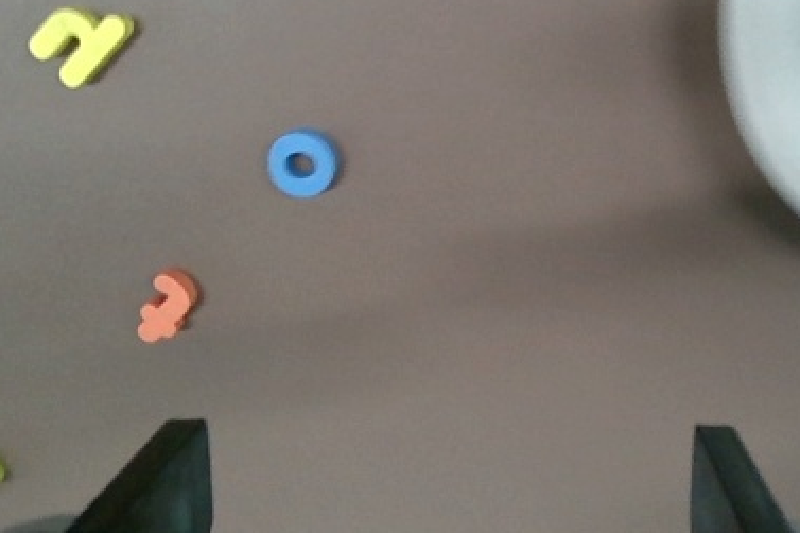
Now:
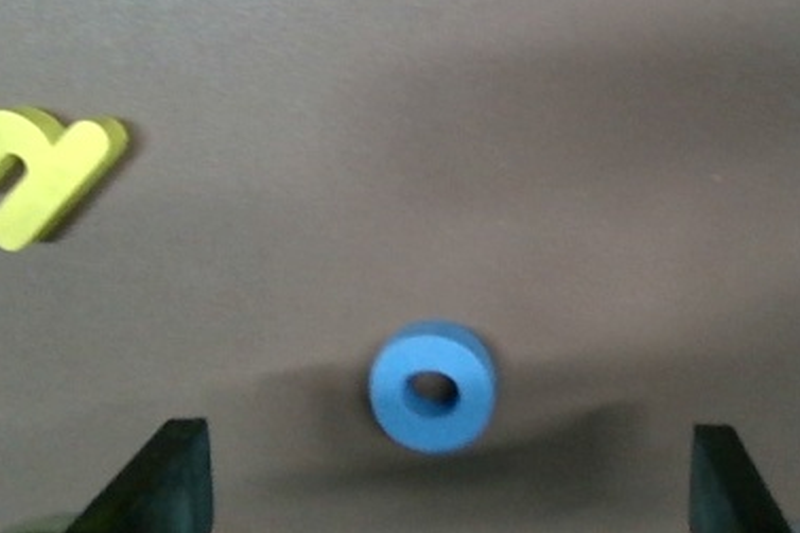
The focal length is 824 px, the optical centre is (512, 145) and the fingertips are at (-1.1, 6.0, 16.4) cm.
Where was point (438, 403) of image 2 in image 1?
[302, 171]
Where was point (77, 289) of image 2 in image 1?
[107, 110]
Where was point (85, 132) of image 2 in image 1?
[112, 23]
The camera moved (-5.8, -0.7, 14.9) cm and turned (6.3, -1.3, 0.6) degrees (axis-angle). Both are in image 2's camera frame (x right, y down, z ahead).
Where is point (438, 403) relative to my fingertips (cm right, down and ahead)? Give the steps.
Same point in image 1: (302, 171)
Lens distortion: small
Corrected for the turn = (302, 171) rotated by (-6.3, 1.3, -0.6) degrees = (321, 264)
Shift in y = 264 − 403 = -139 px
Pixels from centre = 264 − 145 = 119 px
Depth = (focal length × move down − pixels from centre × move ahead) / shift = (824 × (-0.7) − 119 × 14.9) / (-139) = (-576.8 − 1773.1) / (-139) = -2349.9 / (-139) = 16.9 cm
Right of the camera = (x − centre x) × depth / focal length = (438 − 512) × 16.9 / 824 = -1.5 cm
Down from the camera = (y − centre y) × depth / focal length = (403 − 145) × 16.9 / 824 = 5.3 cm
Offset = (right, down, depth) − fingertips = (-1.5, 5.3, 16.9) − (-1.1, 6.0, 16.4) = (-0.4, -0.7, 0.5) cm
Would closing now pinch that exact spot? maybe
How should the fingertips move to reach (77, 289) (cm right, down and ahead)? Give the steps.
Same point in image 1: (107, 110)
Lens distortion: small
Corrected for the turn = (107, 110) rotated by (-6.3, 1.3, -0.6) degrees = (129, 205)
Shift in y = 205 − 289 = -84 px
Pixels from centre = 205 − 145 = 60 px
Depth = (focal length × move down − pixels from centre × move ahead) / shift = (824 × (-0.7) − 60 × 14.9) / (-84) = (-576.8 − 894) / (-84) = -1470.8 / (-84) = 17.5 cm
Right of the camera = (x − centre x) × depth / focal length = (77 − 512) × 17.5 / 824 = -9.2 cm
Down from the camera = (y − centre y) × depth / focal length = (289 − 145) × 17.5 / 824 = 3.1 cm
Offset = (right, down, depth) − fingertips = (-9.2, 3.1, 17.5) − (-1.1, 6.0, 16.4) = (-8.1, -2.9, 1.1) cm
Would closing now pinch that exact spot? no
